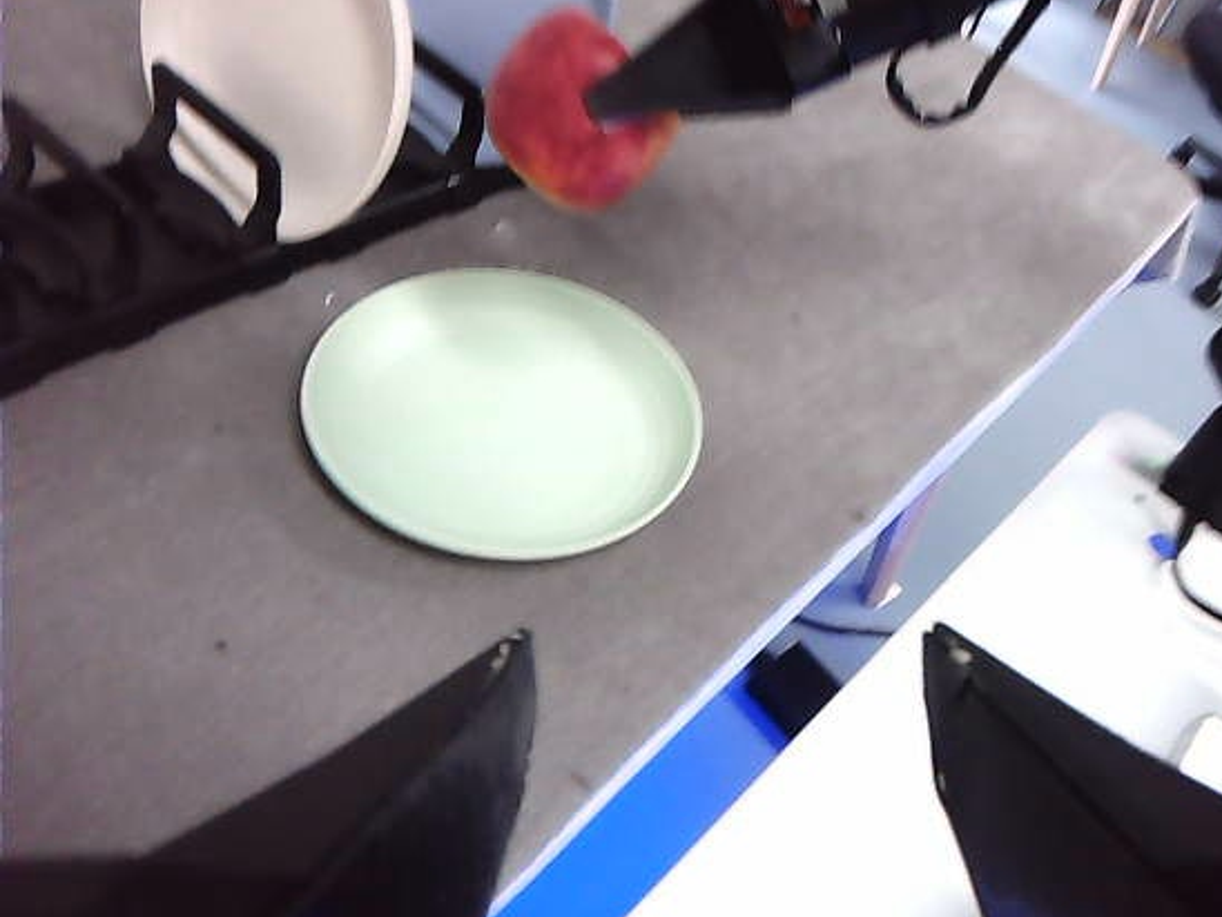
[request] Which side of the image would the green plate at (498, 411) move toward on its way to the rack at (121, 248), the left or the right?
[reply] Left.
[request] Answer right or left: where is the apple relative to the rack at (121, 248) in the photo?
[reply] Right.
[request] Assess: is the green plate at (498, 411) narrow enough for a finger spread of 4 in? True or false?
[reply] False.
[request] In this photo, which way must the green plate at (498, 411) travel vertically to reach the rack at (121, 248): up or down?
[reply] Up.
[request] The green plate at (498, 411) is the goal: which vertical direction on screen gets the apple there?
[reply] Down.
